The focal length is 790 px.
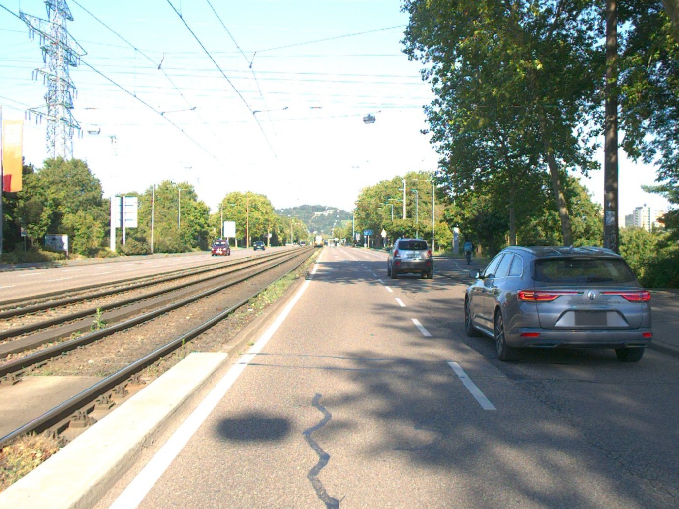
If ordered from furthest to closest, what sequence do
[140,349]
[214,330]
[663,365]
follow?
[214,330], [140,349], [663,365]

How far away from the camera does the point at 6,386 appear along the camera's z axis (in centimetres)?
931

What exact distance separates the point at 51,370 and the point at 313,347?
364 cm

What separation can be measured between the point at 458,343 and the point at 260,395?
17.2 feet

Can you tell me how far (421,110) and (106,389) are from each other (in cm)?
3262

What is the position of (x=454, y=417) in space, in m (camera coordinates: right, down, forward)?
(1.03, 1.39, 7.11)

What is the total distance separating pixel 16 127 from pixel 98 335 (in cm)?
4292

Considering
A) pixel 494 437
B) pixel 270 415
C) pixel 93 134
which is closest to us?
pixel 494 437

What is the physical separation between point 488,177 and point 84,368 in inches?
1485

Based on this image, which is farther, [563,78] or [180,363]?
[563,78]

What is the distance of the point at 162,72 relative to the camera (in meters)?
26.4

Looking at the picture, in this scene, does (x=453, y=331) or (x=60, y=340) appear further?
(x=453, y=331)

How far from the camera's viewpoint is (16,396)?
8976mm

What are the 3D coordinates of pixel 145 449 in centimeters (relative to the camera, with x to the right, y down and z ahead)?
(-135, 129, 562)

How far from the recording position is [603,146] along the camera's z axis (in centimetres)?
2590

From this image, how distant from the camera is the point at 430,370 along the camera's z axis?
9668mm

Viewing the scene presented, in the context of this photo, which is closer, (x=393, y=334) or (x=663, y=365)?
(x=663, y=365)

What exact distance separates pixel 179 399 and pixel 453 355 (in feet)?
16.6

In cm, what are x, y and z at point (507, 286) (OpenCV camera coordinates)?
(224, 41, 1056)

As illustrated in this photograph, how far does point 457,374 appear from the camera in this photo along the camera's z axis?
938 cm

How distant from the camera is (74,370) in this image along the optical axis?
34.6 ft

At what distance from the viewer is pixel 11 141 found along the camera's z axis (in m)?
53.0

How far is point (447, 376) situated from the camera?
9.11m
